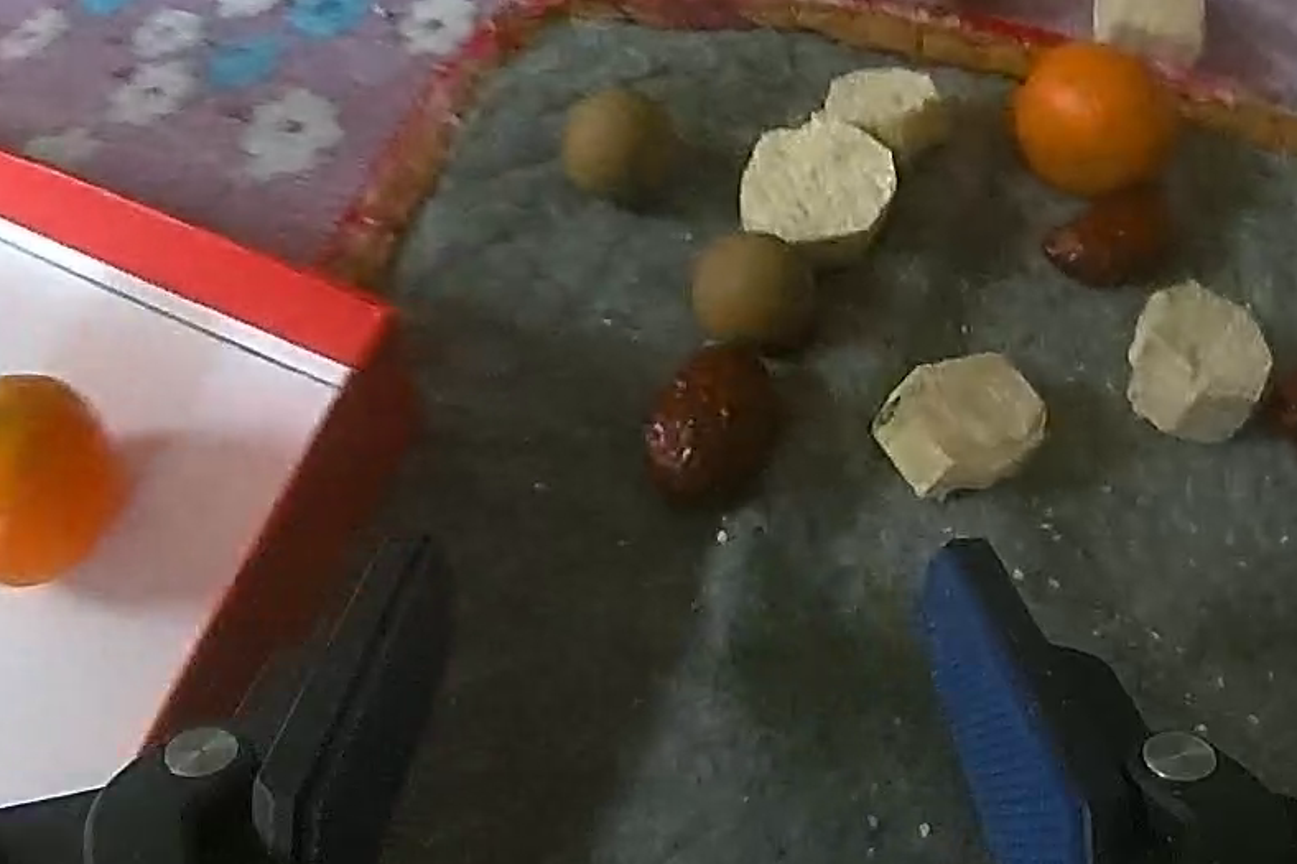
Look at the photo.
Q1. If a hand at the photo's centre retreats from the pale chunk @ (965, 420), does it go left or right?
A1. left

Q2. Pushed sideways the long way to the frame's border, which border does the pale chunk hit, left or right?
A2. left

